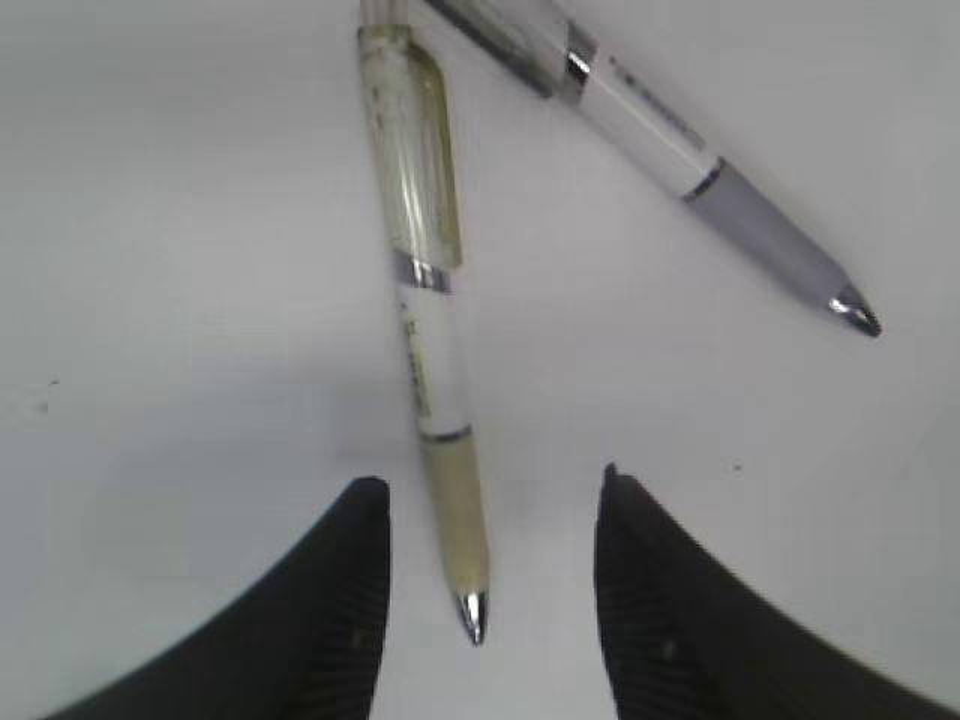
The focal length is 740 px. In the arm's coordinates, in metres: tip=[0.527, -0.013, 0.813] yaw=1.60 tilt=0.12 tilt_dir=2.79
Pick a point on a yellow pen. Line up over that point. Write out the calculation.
Yellow pen: at (428, 338)
Spot straight below the gripper: (481, 417)
Gap right in the picture ≈ -0.011 m
Gap up in the picture ≈ 0.021 m
Picture right, in the arm's axes = (cos(yaw), sin(yaw)) = (cos(1.60), sin(1.60)) = (-0.029, 1.000)
Picture up, in the arm's axes = (-sin(yaw), cos(yaw)) = (-1.000, -0.029)
Move = gap right * picture right + gap up * picture up = -0.011 * (-0.029, 1.000) + 0.021 * (-1.000, -0.029) = (-0.021, -0.012) m
Goal = tip + move = (0.527, -0.013) + (-0.021, -0.012) = (0.506, -0.025) m
Length of the move = sqrt((-0.021)^2 + (-0.012)^2) = 0.024 m
Lined up to begin with (within 0.02 m)? 0.024 >= 0.02, so no
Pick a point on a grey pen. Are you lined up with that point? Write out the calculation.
Grey pen: at (675, 150)
Spot straight below the gripper: (481, 417)
Gap right in the picture ≈ 0.040 m
Gap up in the picture ≈ 0.059 m
Picture right, in the arm's axes = (cos(yaw), sin(yaw)) = (cos(1.60), sin(1.60)) = (-0.029, 1.000)
Picture up, in the arm's axes = (-sin(yaw), cos(yaw)) = (-1.000, -0.029)
Move = gap right * picture right + gap up * picture up = 0.040 * (-0.029, 1.000) + 0.059 * (-1.000, -0.029) = (-0.060, 0.038) m
Goal = tip + move = (0.527, -0.013) + (-0.060, 0.038) = (0.467, 0.025) m
Length of the move = sqrt((-0.060)^2 + 0.038^2) = 0.071 m
Lined up (within 0.02 m)? 0.071 >= 0.02, so no
